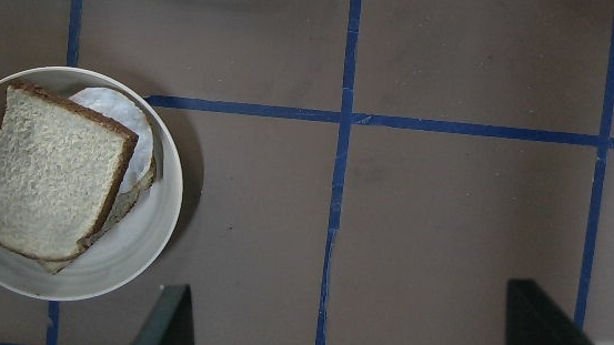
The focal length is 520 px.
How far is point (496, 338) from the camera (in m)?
0.48
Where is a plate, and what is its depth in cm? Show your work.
Pixel: (133, 243)
Endpoints: (66, 68), (66, 300)
Size in pixels = 300 − 68 = 232 px
Real size ≈ 20.0 cm
Distance from the camera = focal length × real size / size in pixels = 520 × 20.0 / 232 = 44.8 cm
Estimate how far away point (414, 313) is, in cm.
47.5
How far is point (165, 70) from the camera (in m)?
0.46
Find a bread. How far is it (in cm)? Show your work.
Pixel: (59, 158)
Endpoints: (20, 253), (76, 103)
Size in pixels = √((76 − 20)² + (253 − 103)²) = 160 px
Real size ≈ 13.8 cm
Distance from the camera = focal length × real size / size in pixels = 520 × 13.8 / 160 = 44.9 cm
